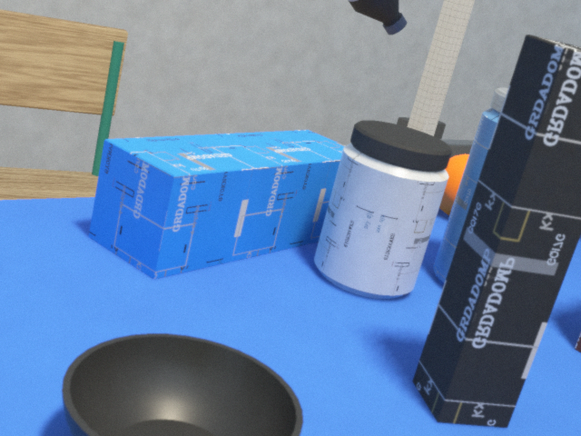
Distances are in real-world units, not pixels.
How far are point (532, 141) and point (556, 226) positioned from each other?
0.158ft

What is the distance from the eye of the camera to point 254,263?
574 millimetres

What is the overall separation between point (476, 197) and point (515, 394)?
0.109m

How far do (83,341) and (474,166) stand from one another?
1.024 ft

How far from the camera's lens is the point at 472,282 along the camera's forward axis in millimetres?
414

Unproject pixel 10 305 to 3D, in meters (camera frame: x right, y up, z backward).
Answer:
(-0.153, -0.048, -0.440)

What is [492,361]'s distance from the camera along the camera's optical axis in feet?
1.380

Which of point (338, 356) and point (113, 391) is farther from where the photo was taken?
point (338, 356)

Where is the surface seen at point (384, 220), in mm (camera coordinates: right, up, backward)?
(63, -2, -540)

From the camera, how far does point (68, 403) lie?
12.25 inches

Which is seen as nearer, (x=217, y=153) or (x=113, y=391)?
(x=113, y=391)

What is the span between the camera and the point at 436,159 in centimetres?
53.5

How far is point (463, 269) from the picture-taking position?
0.425m

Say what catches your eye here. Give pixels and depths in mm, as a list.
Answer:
- jar (382, 209): 538 mm
- box (522, 228): 394 mm

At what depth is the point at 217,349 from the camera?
0.380 meters

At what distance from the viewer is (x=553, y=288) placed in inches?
16.18

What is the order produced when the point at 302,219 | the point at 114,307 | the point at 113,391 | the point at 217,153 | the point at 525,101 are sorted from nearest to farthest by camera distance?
1. the point at 113,391
2. the point at 525,101
3. the point at 114,307
4. the point at 217,153
5. the point at 302,219

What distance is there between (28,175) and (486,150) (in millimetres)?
1655
